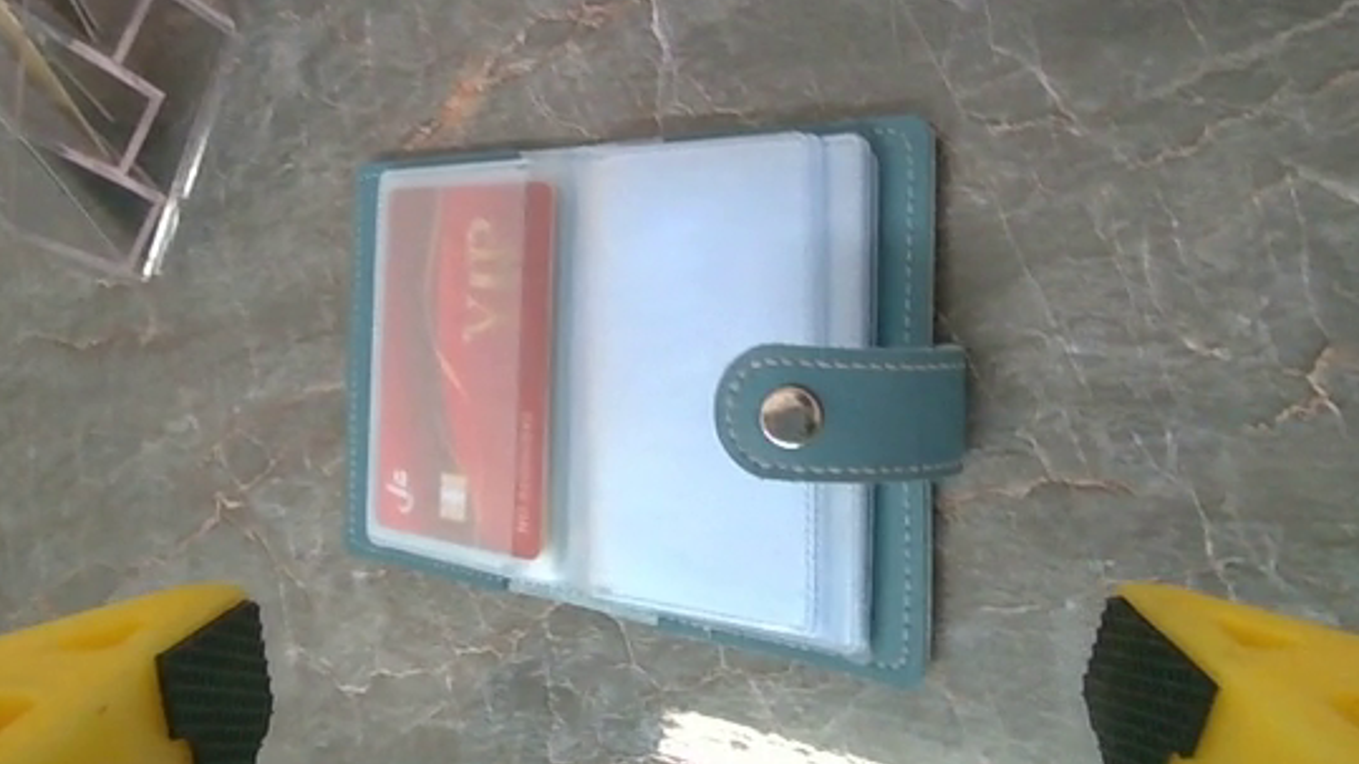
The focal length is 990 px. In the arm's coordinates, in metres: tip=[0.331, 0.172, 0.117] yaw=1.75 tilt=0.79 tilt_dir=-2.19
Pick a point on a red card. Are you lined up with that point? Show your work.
Red card: pixel (465, 364)
Spot straight below the gripper: (998, 495)
Error right in the picture ≈ -0.121 m
Error up in the picture ≈ 0.022 m
Picture right, in the arm's axes = (cos(yaw), sin(yaw)) = (cos(1.75), sin(1.75)) = (-0.178, 0.984)
Picture up, in the arm's axes = (-sin(yaw), cos(yaw)) = (-0.984, -0.178)
Move = error right · picture right + error up · picture up = -0.121 · (-0.178, 0.984) + 0.022 · (-0.984, -0.178) = (0.000, -0.123) m
New position = tip + move = (0.331, 0.172) + (0.000, -0.123) = (0.331, 0.049) m
Distance to move = √(0.000² + (-0.123)²) = 0.123 m
Lined up (within 0.02 m)? 0.123 ≥ 0.02, so no
